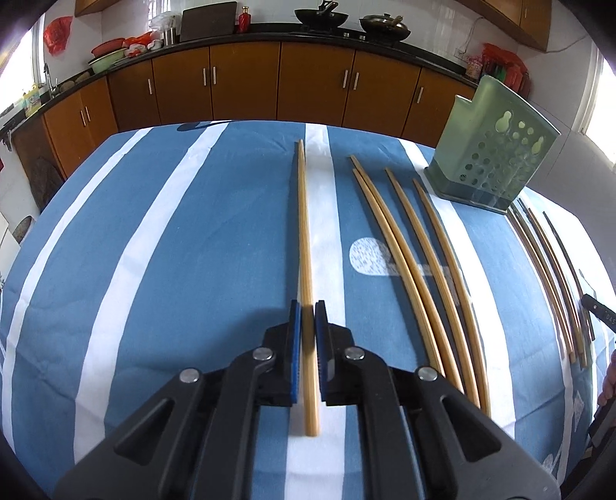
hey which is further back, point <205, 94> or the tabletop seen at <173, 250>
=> Out of point <205, 94> and the tabletop seen at <173, 250>, the one further from the camera is point <205, 94>.
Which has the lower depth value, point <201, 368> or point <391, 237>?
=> Looking at point <201, 368> and point <391, 237>, what sits nearer the lens is point <201, 368>.
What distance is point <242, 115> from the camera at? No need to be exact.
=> The estimated depth of point <242, 115> from the camera is 118 centimeters.
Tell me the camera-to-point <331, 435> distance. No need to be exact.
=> The camera sees point <331, 435> at a depth of 9 centimeters.
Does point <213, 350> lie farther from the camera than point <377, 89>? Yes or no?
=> no
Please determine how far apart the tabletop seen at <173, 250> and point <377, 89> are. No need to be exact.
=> The estimated distance from point <377, 89> to the tabletop seen at <173, 250> is 135 centimeters.
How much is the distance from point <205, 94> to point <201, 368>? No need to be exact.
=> The estimated distance from point <201, 368> to point <205, 94> is 143 centimeters.
